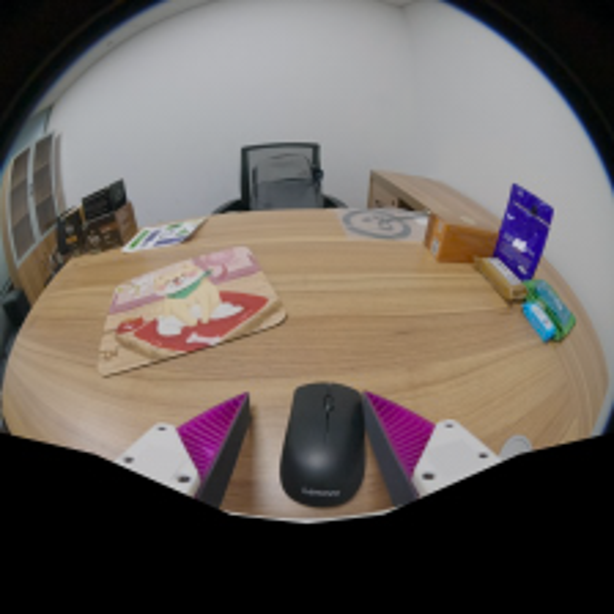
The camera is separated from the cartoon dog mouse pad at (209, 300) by 30.1 cm.
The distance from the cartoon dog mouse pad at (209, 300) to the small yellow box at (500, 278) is 46.9 cm.
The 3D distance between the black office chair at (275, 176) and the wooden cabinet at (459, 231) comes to 92.7 cm.
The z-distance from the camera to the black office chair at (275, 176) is 102.1 cm.
